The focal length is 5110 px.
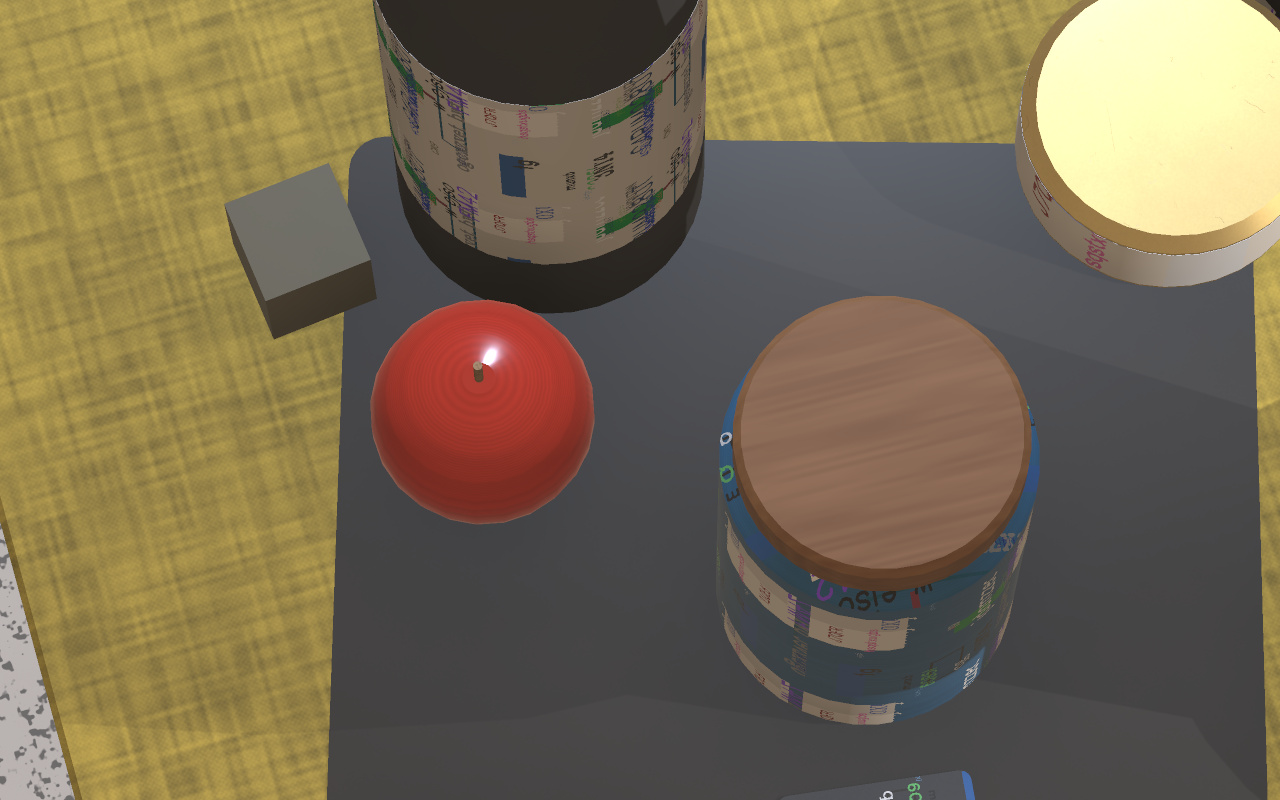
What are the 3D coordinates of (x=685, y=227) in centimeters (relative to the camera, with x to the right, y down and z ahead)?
(1.3, -4.9, 145.3)

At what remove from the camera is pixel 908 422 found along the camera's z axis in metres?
1.30

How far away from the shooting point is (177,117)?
1474 mm

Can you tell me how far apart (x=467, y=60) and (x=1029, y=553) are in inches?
9.63

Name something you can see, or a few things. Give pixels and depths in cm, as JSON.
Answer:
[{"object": "cube", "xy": [301, 251], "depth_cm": 142.7}]

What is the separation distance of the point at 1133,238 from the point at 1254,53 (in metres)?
0.07

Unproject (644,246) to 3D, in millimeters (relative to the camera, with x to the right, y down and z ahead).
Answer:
(1, -43, 1429)

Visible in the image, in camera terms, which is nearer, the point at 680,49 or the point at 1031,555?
the point at 680,49

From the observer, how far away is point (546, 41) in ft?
4.16

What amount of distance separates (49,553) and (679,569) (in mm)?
176

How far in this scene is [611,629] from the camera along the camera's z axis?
4.669 ft

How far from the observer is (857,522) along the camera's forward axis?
1292 millimetres

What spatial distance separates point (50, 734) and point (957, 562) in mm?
893

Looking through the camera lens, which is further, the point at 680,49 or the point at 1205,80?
the point at 1205,80

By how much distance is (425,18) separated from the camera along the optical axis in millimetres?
1278

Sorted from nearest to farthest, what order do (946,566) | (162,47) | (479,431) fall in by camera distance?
1. (946,566)
2. (479,431)
3. (162,47)

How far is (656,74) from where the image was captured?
1.32 metres

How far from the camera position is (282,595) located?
1427 mm
